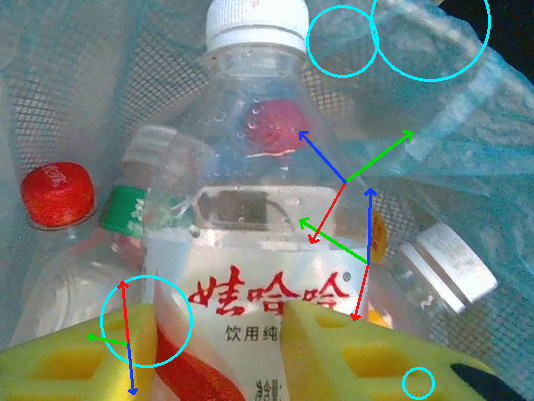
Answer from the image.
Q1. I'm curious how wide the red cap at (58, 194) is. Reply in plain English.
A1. For the red cap at (58, 194), the width is 29 mm.

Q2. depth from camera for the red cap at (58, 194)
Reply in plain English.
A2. The red cap at (58, 194) is at a depth of 172 mm.

